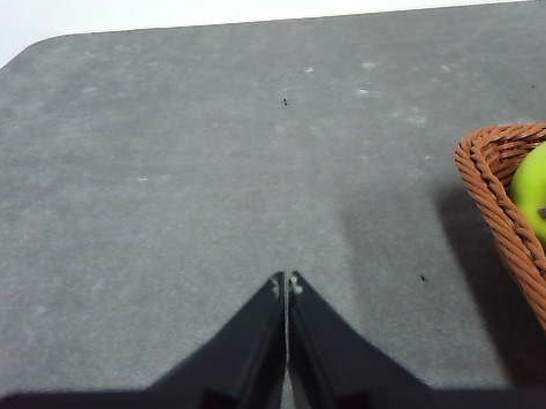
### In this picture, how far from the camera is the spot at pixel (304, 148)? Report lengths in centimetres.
42.8

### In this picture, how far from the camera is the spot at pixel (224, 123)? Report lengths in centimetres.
47.6

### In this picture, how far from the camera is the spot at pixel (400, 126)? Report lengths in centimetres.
44.8

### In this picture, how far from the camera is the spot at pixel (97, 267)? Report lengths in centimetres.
32.7

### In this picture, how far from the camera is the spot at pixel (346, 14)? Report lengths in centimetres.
73.0

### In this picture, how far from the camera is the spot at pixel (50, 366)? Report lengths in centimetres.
26.9

